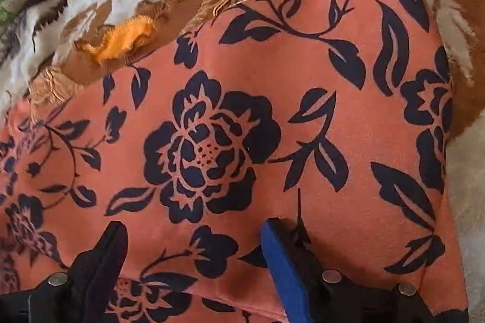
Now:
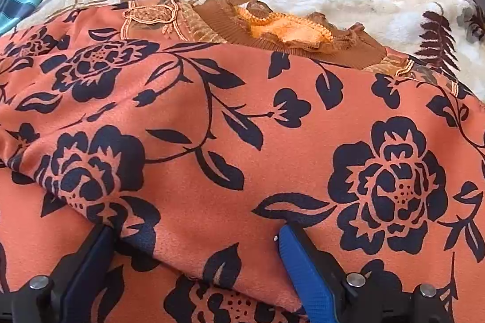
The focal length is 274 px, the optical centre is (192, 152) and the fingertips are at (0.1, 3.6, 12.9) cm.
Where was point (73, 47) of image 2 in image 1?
[16, 144]
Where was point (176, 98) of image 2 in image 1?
[52, 162]
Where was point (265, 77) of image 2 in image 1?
[101, 105]
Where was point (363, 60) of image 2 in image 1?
[180, 24]
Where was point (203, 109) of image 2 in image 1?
[69, 160]
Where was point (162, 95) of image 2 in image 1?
[44, 165]
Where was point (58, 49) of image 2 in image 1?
[11, 150]
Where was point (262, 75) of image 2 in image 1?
[99, 106]
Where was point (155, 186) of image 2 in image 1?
[52, 221]
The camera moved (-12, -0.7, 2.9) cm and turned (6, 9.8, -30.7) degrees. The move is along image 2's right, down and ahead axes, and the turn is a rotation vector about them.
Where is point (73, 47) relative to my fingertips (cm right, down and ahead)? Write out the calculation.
Match in image 1: (16, 144)
Lens distortion: too large to triangulate
Depth ≈ 22.2 cm
Right of the camera ≈ -11.0 cm
Down from the camera ≈ -9.7 cm
Offset = (right, down, depth) − fingertips = (-11.0, -9.7, 22.2) − (0.1, 3.6, 12.9) = (-11.1, -13.3, 9.3) cm
Would closing now pinch that exact spot? no
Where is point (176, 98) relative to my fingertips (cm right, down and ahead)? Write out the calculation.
Match in image 1: (52, 162)
Lens distortion: too large to triangulate
Depth ≈ 13.9 cm
Right of the camera = (x − centre x) × depth ÷ focal length = (176 − 192) × 13.9 ÷ 274 = -0.8 cm
Down from the camera = (y − centre y) × depth ÷ focal length = (98 − 152) × 13.9 ÷ 274 = -2.7 cm
Offset = (right, down, depth) − fingertips = (-0.8, -2.7, 13.9) − (0.1, 3.6, 12.9) = (-0.9, -6.3, 1.0) cm
Would closing now pinch that exact spot? no
